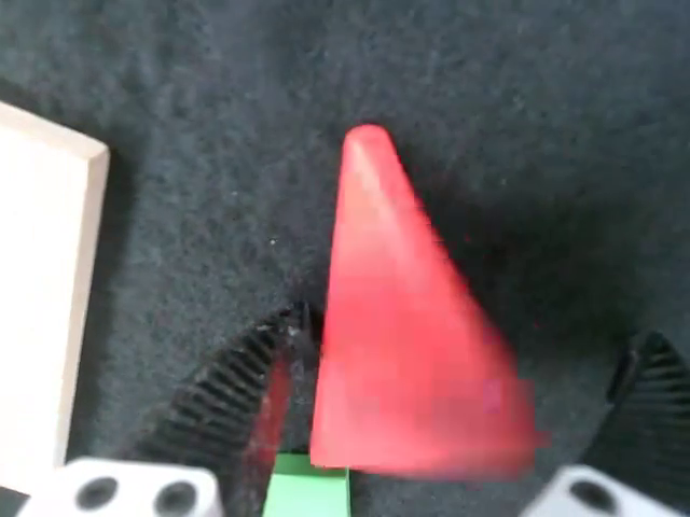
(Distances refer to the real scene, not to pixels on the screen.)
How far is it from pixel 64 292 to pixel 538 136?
0.337 feet

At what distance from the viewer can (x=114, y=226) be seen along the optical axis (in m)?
0.10

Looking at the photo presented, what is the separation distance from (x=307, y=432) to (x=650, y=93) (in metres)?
0.11

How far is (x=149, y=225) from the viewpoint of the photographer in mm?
104

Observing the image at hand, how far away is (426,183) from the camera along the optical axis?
94 mm

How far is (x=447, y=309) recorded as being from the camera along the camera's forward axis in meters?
0.10

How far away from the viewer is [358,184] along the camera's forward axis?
89 mm

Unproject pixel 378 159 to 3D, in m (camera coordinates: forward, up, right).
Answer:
(0.088, 0.016, 0.007)

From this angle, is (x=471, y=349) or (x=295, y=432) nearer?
(x=471, y=349)

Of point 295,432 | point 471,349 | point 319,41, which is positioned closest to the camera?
point 319,41

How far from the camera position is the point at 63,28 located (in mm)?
83

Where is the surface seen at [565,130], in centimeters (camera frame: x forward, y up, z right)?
(8.8, 2.1, 4.0)

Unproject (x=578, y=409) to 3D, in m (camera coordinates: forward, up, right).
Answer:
(0.126, -0.041, 0.061)

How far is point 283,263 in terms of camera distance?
4.20 inches

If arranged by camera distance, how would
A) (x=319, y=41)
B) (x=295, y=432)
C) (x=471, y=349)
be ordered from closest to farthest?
1. (x=319, y=41)
2. (x=471, y=349)
3. (x=295, y=432)

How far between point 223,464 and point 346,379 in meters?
0.04

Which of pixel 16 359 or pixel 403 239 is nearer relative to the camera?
pixel 403 239

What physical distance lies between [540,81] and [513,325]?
5.4cm

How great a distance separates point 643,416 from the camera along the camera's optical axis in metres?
0.08

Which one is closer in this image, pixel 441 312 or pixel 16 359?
pixel 441 312

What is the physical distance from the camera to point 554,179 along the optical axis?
9.3 centimetres

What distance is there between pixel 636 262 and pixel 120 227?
4.25 inches
